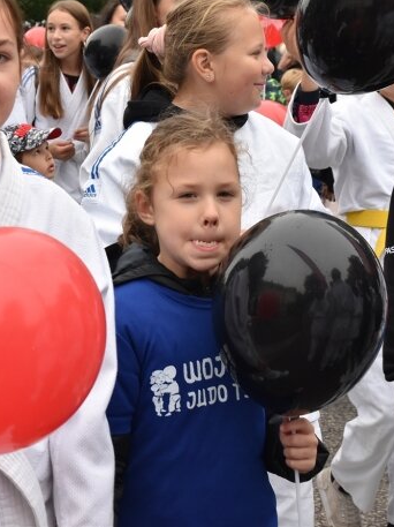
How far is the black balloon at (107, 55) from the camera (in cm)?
733.2
